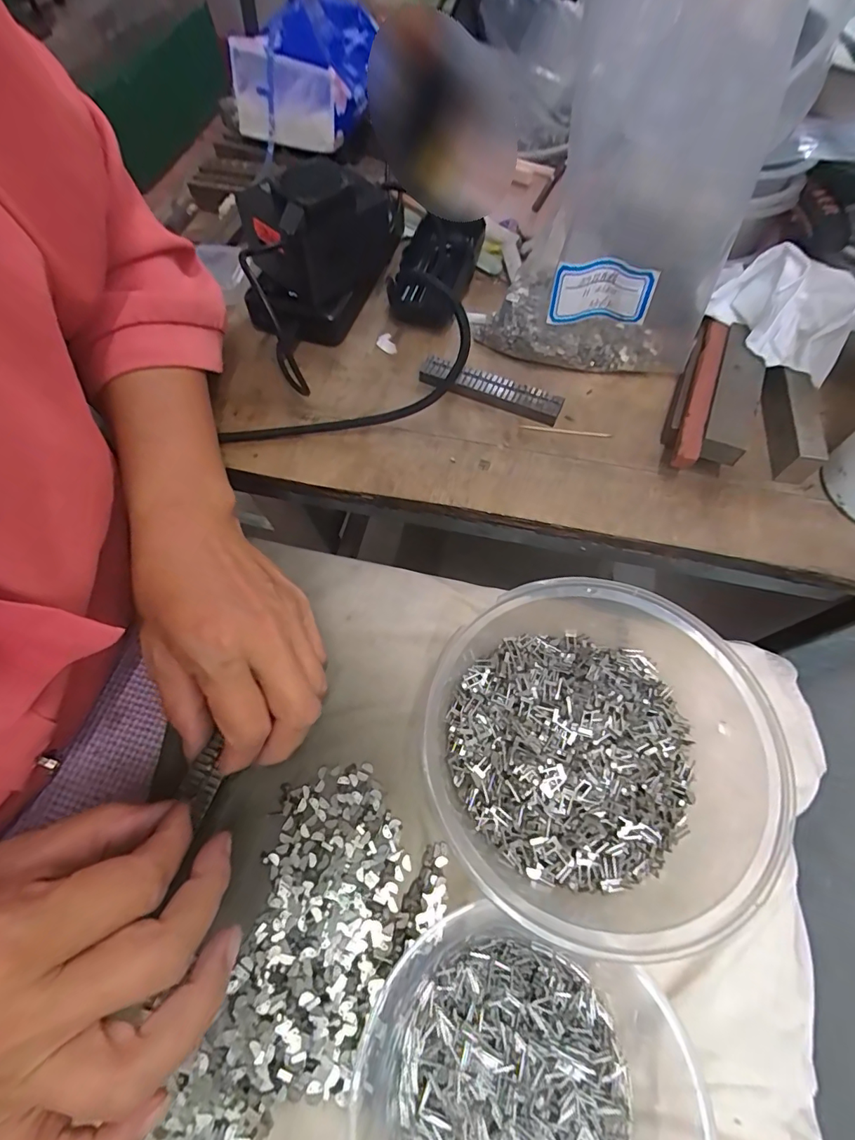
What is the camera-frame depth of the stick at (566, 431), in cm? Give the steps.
Opposite edges: (521, 427), (610, 436)
Real span across the line of sight ≈ 5.9 cm
Apparent span = √((610 − 521)² + (436 − 427)²) = 89 px
Focal length ≈ 470 px
Depth = focal length × real span / apparent span = 470 × 5.9 / 89 = 31.2 cm
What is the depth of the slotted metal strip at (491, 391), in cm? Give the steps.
Opposite edges: (421, 366), (559, 412)
Real span across the line of sight ≈ 9.9 cm
Apparent span = √((559 − 421)² + (412 − 366)²) = 145 px
Depth = focal length × real span / apparent span = 470 × 9.9 / 145 = 32.1 cm
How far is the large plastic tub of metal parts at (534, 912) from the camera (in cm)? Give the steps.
Opposite edges: (607, 582), (607, 960)
Real span across the line of sight ≈ 16.8 cm
Apparent span = 960 − 582 = 378 px
Depth = focal length × real span / apparent span = 470 × 16.8 / 378 = 20.9 cm
